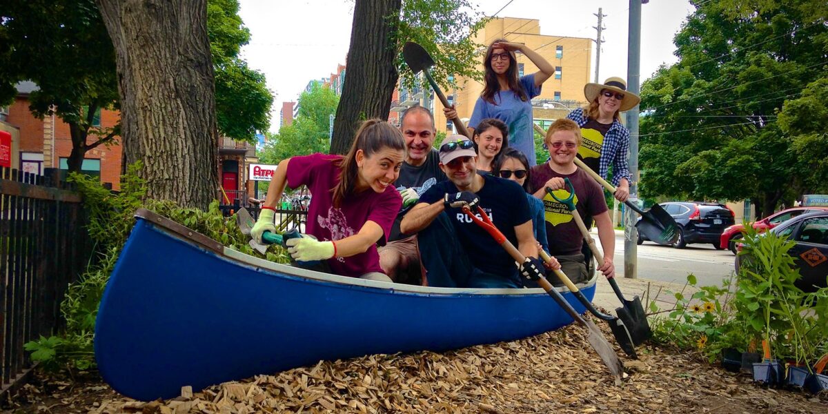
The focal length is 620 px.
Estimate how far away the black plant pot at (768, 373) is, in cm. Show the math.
Opposite edges: (752, 373), (784, 373)
True size ~ 18.8 cm
Apparent size = 784 - 752 = 32 px
Distance from the camera = focal length * true size / apparent size = 620 * 18.8 / 32 = 364.2 cm
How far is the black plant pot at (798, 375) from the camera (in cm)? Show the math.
Opposite edges: (787, 371), (809, 375)
True size ~ 13.3 cm
Apparent size = sqrt((809 - 787)**2 + (375 - 371)**2) = 22 px
Distance from the camera = focal length * true size / apparent size = 620 * 13.3 / 22 = 374.8 cm
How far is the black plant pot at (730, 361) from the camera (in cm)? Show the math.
Opposite edges: (731, 348), (732, 372)
True size ~ 15.3 cm
Apparent size = sqrt((732 - 731)**2 + (372 - 348)**2) = 24 px
Distance from the camera = focal length * true size / apparent size = 620 * 15.3 / 24 = 395.2 cm
